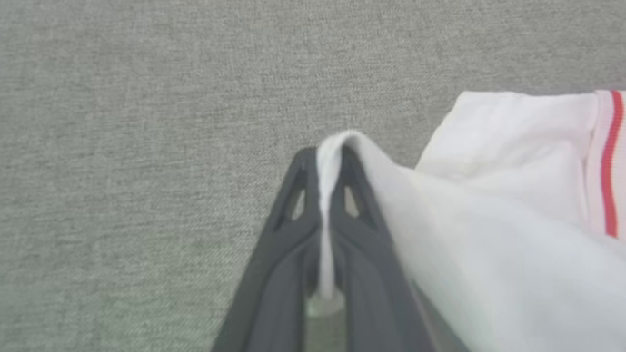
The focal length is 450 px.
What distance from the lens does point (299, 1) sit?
194 mm

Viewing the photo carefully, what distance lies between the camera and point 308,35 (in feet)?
0.600

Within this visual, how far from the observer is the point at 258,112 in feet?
0.539

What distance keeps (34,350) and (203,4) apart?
0.141m

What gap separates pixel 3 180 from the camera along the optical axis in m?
0.153

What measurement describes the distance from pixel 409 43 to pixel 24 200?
0.150 metres

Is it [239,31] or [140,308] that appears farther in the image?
[239,31]

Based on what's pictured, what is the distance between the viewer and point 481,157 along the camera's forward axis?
15.0 cm

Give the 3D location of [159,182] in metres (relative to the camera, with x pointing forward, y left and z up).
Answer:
(0.152, 0.050, -0.002)

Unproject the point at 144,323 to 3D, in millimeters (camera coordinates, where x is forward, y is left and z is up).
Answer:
(133, 47, -41)

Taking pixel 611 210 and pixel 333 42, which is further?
pixel 333 42

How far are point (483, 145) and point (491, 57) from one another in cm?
4.8

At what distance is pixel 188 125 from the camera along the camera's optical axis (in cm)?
16.2

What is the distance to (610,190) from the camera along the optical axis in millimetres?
143

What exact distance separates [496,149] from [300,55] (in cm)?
8.4

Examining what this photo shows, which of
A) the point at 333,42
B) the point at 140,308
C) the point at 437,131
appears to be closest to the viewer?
the point at 140,308

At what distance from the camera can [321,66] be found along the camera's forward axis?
0.574ft

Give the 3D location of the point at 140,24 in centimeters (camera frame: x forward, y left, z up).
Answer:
(18.7, 7.2, 6.4)

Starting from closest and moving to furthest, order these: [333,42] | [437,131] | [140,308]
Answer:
1. [140,308]
2. [437,131]
3. [333,42]

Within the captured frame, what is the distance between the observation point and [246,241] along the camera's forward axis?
0.467ft

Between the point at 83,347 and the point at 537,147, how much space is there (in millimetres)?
153

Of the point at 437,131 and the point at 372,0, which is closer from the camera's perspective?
the point at 437,131

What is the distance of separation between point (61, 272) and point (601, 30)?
0.228 metres
